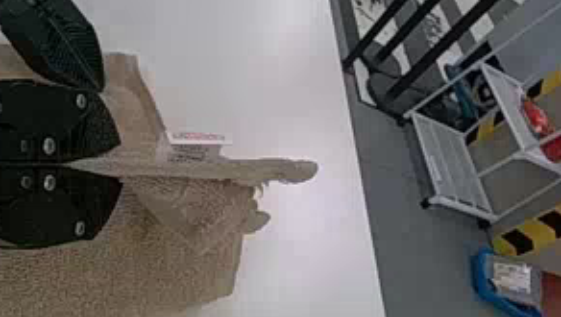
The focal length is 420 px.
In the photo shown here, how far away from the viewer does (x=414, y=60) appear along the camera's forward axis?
8.999 feet

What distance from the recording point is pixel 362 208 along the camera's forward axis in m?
0.446

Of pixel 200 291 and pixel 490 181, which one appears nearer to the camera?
pixel 200 291

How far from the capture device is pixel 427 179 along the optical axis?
208.3cm

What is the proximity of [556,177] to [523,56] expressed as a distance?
715 millimetres

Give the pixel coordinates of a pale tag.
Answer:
(198, 137)

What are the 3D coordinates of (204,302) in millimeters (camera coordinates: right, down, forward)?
(-55, 105, 299)

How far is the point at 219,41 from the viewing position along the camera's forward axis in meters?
0.491

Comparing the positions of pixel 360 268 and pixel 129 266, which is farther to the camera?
pixel 360 268

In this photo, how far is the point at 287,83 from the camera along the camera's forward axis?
509mm

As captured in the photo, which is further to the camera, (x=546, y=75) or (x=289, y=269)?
(x=546, y=75)

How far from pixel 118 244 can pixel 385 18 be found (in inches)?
80.04

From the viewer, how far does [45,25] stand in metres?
0.308

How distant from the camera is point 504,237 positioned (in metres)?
1.995

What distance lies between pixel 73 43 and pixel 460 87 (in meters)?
2.549

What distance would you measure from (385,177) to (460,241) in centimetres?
45.3

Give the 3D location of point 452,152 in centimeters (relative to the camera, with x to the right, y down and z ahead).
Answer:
(88.8, -3.0, 219.9)

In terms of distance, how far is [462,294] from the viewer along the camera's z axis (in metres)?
1.731
